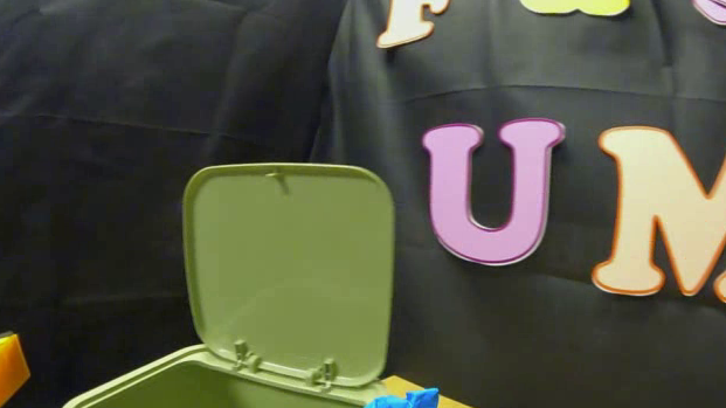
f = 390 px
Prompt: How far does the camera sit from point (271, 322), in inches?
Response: 13 inches.

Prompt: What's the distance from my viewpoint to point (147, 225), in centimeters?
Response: 90 centimeters.

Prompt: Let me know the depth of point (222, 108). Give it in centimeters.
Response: 103 centimeters.

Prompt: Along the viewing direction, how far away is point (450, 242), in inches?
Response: 33 inches.

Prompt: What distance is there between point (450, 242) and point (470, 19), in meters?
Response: 0.66 meters.

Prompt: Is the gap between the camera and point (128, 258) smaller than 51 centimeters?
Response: Nope.

